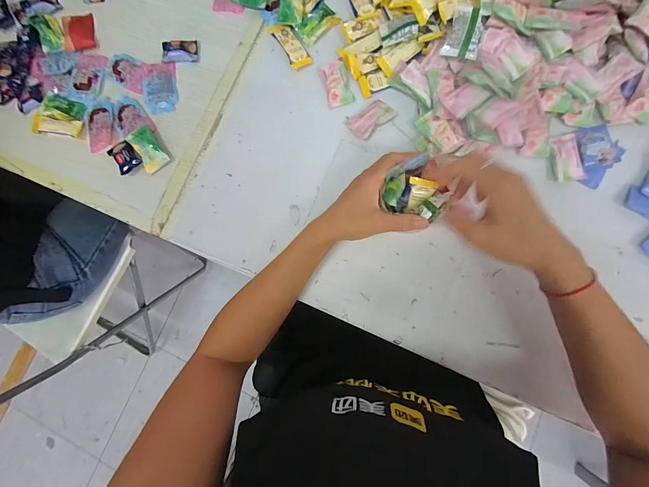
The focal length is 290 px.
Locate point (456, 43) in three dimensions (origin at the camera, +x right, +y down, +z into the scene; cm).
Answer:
(17.0, -25.8, 37.9)

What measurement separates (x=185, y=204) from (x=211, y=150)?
0.090 m

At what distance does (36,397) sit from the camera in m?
1.191

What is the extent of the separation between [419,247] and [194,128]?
378mm

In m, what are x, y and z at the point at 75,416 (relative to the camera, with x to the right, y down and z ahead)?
(-1.016, 0.704, 1.198)

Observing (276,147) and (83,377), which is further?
(83,377)

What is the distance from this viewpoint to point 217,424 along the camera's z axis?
27.1 cm

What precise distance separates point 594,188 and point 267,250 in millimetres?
435

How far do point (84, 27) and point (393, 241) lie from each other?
62.0 centimetres

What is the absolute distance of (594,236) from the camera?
37.1 centimetres

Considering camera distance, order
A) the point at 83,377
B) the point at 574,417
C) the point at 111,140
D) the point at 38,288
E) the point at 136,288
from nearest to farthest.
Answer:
the point at 574,417
the point at 111,140
the point at 38,288
the point at 136,288
the point at 83,377

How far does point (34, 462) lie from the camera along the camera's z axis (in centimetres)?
126.2

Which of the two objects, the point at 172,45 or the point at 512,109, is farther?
the point at 172,45

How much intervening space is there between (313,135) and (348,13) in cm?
20.6

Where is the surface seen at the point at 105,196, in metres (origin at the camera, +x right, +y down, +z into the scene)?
(-0.338, -0.073, 0.452)

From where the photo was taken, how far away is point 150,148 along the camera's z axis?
0.436m

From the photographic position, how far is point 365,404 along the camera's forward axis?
288 mm

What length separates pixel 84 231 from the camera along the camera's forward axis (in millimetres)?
690

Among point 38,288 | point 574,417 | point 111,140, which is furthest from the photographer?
point 38,288

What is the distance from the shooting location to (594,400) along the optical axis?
0.927ft

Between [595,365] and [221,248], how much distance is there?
0.433 metres

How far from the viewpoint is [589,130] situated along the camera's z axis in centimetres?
38.3

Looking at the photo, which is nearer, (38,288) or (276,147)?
(276,147)
